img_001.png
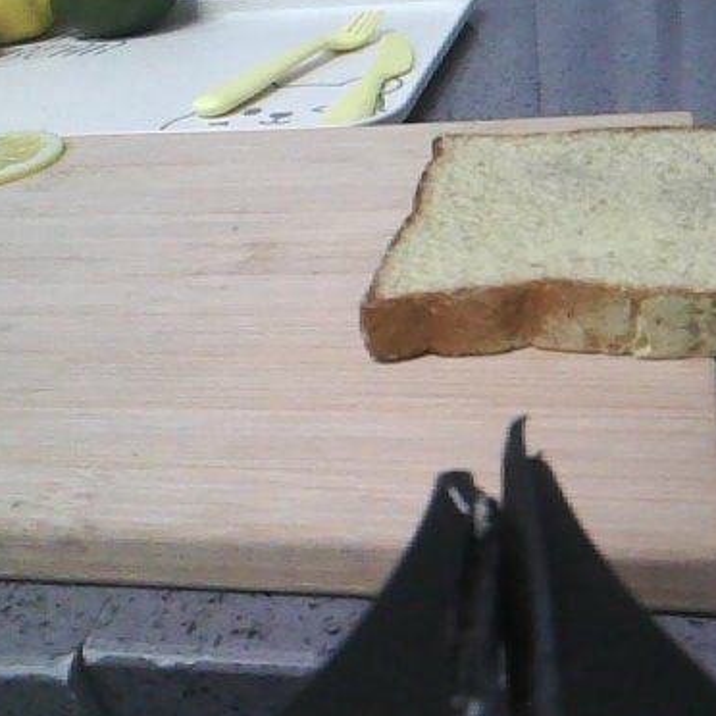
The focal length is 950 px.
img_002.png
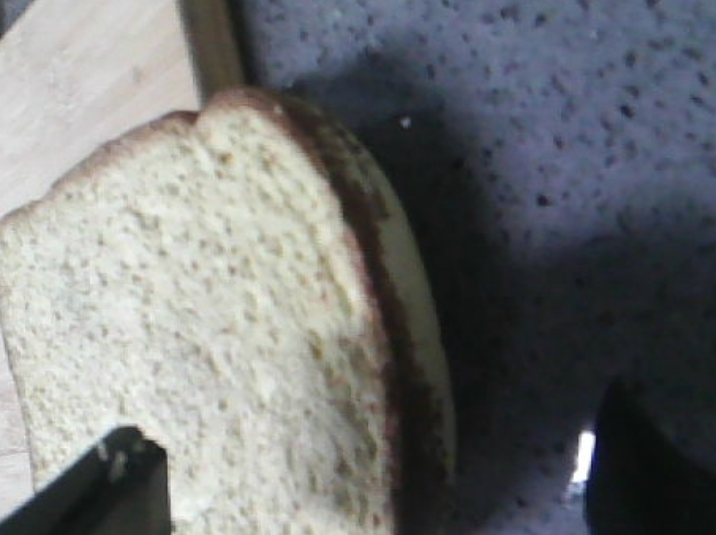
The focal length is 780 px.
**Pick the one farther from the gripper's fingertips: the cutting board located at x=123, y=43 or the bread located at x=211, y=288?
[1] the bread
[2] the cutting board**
[2] the cutting board

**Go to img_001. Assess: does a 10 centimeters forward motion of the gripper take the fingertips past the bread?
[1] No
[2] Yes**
[1] No

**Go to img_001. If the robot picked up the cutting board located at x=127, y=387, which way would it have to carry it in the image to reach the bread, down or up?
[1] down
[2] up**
[2] up

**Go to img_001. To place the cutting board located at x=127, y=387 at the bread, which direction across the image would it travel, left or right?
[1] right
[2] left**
[1] right

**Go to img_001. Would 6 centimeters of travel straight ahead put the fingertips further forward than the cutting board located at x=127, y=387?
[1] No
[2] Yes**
[1] No

